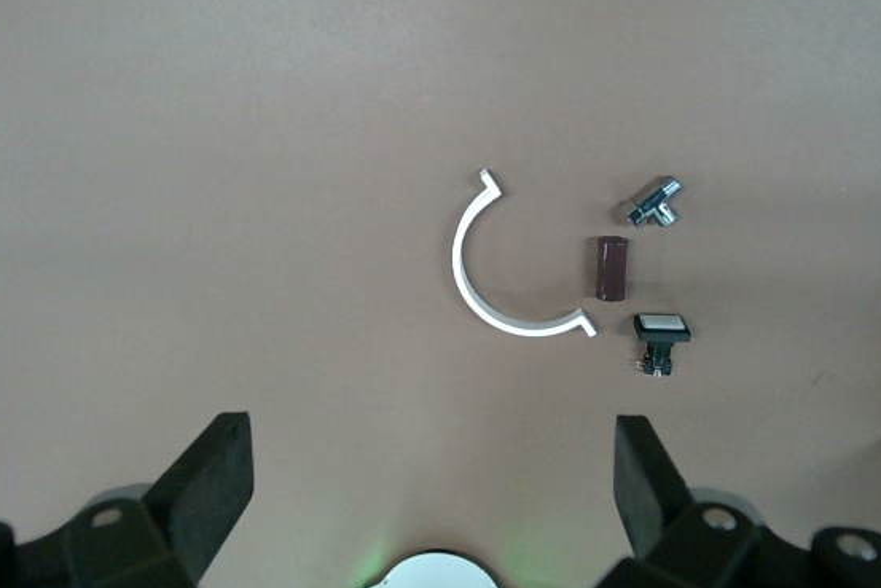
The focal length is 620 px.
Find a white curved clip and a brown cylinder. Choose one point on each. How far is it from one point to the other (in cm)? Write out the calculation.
White curved clip: pixel (510, 325), depth: about 63.2 cm
Brown cylinder: pixel (614, 249), depth: about 60.7 cm
Gap in the image plane: about 12.8 cm
Depth gap = 63.2 - 60.7 = 2.5 cm
Distance = sqrt(gap in the image plane^2 + depth gap^2) = sqrt(12.8^2 + 2.5^2) = 13.0 cm
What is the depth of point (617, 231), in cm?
62.4
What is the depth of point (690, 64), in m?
0.589
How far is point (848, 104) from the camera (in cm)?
58.7
